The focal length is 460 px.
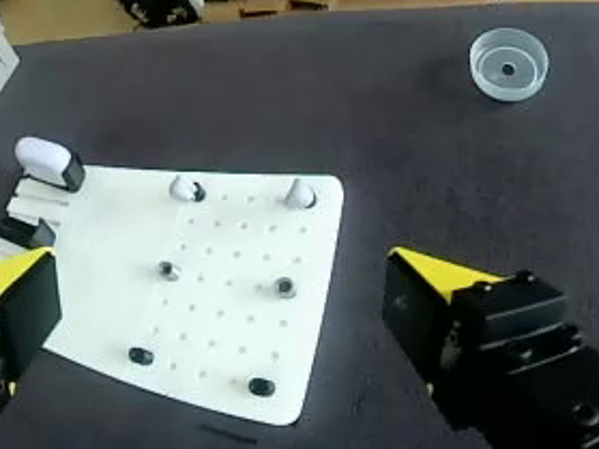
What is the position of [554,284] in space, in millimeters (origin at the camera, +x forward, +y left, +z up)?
(235, -148, -44)

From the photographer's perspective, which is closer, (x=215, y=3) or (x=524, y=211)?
(x=524, y=211)

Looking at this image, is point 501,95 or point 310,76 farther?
point 310,76

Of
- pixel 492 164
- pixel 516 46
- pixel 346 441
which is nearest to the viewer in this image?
pixel 346 441

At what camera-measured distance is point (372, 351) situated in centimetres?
25.0

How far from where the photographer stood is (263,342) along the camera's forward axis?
26.2cm

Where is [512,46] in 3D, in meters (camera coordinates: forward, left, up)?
(0.304, -0.168, 0.124)

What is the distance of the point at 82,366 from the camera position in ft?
0.930

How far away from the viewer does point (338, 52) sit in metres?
0.352

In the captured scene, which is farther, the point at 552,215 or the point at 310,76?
the point at 310,76

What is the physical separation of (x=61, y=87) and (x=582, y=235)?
1.660ft

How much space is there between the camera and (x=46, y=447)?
26.1 centimetres

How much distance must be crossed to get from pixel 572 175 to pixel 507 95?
75 millimetres

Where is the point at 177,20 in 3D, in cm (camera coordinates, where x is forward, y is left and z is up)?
(164.7, 49.0, 81.3)

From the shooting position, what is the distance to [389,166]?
297 mm

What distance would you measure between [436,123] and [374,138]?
0.149 ft

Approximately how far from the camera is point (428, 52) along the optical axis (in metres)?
0.328

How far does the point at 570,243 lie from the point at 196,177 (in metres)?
0.260

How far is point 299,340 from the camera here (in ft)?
0.848

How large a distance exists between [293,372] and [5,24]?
116.68 inches

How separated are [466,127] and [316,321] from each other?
0.526 ft

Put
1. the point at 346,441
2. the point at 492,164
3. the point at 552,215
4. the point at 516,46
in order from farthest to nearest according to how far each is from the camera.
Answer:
the point at 516,46 → the point at 492,164 → the point at 552,215 → the point at 346,441

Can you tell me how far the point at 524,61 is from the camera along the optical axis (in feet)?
0.977
